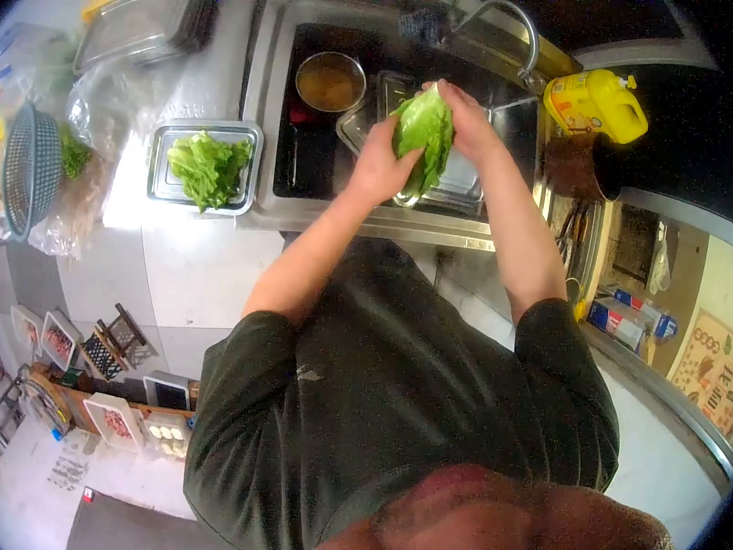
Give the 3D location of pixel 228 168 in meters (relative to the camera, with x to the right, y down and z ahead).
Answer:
(-0.258, -0.206, 0.466)

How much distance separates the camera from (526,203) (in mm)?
337

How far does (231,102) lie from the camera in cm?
44.4

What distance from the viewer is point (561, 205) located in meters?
0.676

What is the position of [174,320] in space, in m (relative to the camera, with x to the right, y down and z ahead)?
(-1.059, 0.245, 1.287)

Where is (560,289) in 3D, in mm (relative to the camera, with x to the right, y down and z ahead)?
(273, 17, 326)

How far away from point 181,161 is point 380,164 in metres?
0.394

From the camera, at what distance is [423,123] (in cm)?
35.0

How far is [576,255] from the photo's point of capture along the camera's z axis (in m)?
0.730

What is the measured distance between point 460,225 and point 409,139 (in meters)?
0.348

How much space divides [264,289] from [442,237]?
1.402 feet

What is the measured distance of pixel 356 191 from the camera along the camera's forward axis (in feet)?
1.210

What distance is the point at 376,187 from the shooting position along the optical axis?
370 mm

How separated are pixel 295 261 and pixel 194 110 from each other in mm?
416

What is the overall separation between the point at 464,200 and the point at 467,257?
1.814 ft

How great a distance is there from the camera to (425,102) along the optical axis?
0.344m

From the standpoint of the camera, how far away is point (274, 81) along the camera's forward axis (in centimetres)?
44.8
